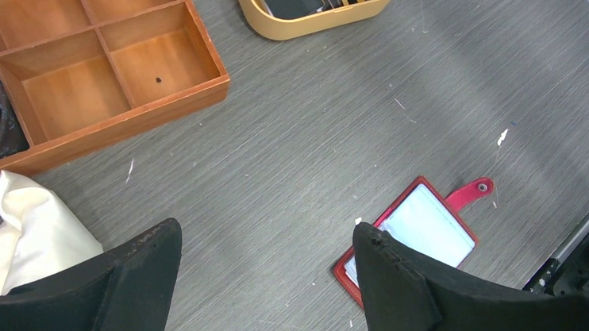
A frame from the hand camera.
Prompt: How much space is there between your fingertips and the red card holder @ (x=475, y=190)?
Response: about 13.2 inches

